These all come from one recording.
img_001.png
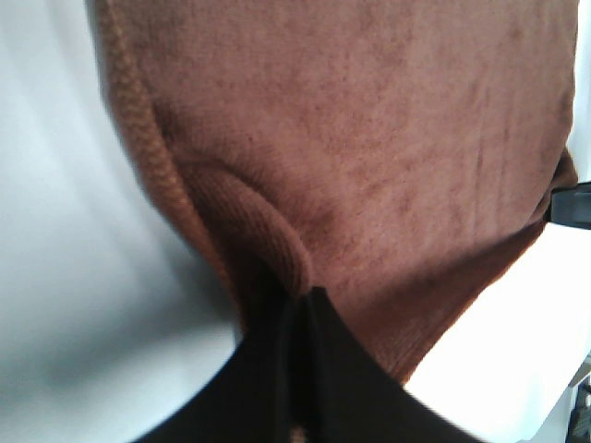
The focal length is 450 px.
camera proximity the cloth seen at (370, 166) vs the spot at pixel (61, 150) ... the spot at pixel (61, 150)
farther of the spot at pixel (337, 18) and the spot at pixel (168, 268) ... the spot at pixel (337, 18)
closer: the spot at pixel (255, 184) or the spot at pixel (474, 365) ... the spot at pixel (255, 184)
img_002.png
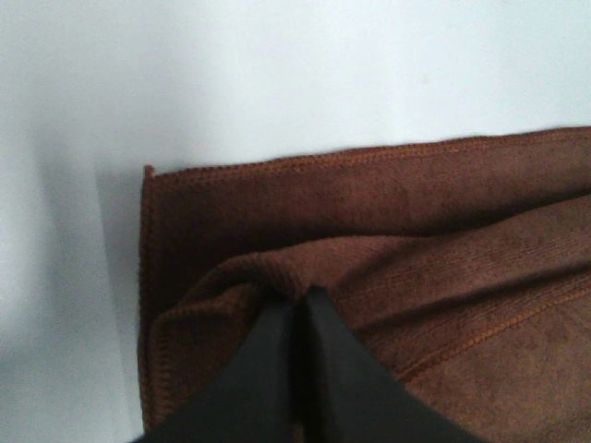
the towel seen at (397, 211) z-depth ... 180 millimetres
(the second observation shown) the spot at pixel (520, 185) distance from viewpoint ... 211 millimetres
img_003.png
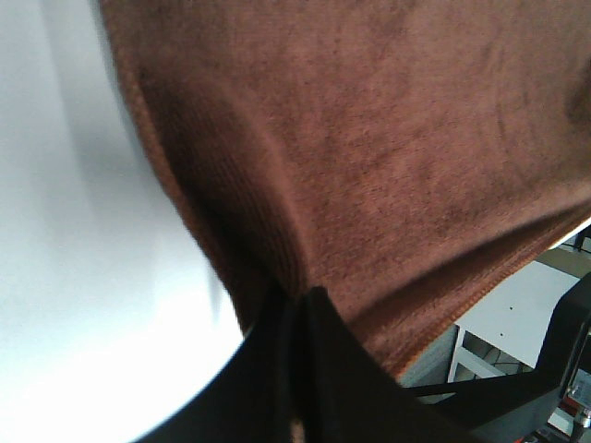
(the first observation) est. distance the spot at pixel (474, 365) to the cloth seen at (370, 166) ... 165 millimetres
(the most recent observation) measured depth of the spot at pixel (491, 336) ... 2187 millimetres
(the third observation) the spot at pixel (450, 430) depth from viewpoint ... 61 millimetres
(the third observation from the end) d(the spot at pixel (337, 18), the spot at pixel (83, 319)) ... 107 millimetres
